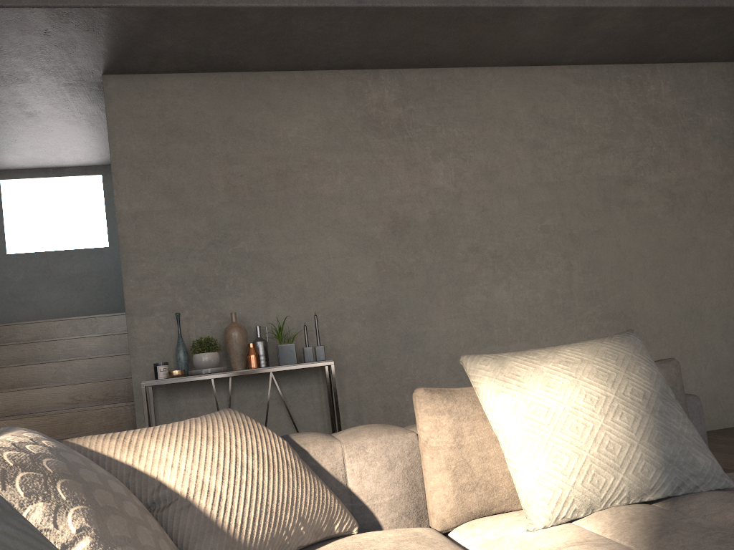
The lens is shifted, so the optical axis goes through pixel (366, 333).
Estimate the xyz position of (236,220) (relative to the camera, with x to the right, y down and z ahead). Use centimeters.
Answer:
(-83, -72, 405)

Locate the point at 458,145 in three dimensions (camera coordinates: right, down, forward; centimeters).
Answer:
(63, -130, 438)

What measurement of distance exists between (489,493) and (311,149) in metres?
3.10

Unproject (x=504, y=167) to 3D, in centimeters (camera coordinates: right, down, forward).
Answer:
(97, -116, 444)

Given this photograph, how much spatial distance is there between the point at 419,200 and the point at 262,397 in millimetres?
1683

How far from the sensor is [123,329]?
5170 mm

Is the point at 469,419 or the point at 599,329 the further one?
the point at 599,329

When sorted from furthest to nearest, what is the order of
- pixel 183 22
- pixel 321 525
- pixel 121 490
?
pixel 183 22
pixel 321 525
pixel 121 490

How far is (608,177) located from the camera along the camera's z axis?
4.59m

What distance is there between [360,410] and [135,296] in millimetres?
1584

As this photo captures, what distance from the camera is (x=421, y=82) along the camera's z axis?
14.3ft

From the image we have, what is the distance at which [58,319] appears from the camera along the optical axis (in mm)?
5080

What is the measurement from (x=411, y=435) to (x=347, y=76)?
326cm

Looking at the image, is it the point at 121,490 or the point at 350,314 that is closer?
the point at 121,490

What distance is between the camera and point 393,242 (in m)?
4.24

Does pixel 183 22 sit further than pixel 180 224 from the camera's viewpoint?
No

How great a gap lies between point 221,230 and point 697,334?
3.48 meters

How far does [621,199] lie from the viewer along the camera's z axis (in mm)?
4602

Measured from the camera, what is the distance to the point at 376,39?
12.8 feet

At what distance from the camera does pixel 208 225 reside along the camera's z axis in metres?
4.01

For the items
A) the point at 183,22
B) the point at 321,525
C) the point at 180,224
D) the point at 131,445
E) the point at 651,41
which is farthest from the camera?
the point at 651,41

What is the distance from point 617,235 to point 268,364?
2663 millimetres

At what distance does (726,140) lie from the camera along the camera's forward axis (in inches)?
189
